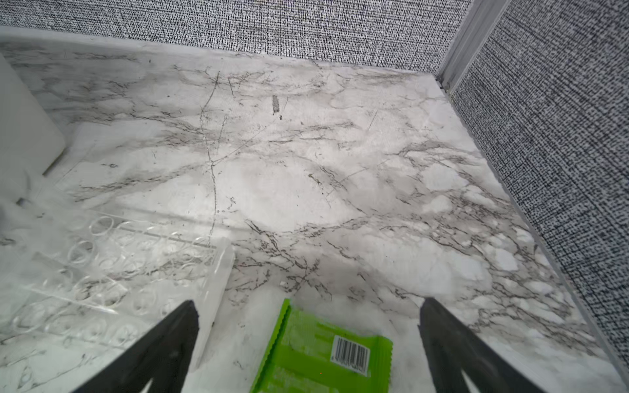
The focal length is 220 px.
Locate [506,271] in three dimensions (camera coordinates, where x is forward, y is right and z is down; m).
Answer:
(0.206, 0.189, 0.073)

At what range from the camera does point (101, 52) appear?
1.189ft

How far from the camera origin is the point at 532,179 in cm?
30.5

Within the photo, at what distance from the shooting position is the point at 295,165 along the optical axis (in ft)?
0.84

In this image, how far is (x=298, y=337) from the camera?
0.15 metres

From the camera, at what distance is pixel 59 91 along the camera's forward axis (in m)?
0.30

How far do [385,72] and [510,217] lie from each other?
0.30 m

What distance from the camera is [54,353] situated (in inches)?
5.62

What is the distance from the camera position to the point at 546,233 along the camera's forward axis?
0.28 meters

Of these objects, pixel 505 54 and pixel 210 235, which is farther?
pixel 505 54

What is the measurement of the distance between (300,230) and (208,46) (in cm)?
43.1

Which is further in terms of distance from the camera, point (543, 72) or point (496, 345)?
point (543, 72)

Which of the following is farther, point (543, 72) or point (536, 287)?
point (543, 72)

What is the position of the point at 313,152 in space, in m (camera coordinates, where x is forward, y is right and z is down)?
(0.273, 0.010, -0.042)

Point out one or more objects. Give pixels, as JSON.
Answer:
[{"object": "clear tube rack", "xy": [112, 272]}]

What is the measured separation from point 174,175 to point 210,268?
0.11 metres

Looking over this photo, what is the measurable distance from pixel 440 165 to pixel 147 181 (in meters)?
0.34

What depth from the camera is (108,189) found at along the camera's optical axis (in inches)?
8.53
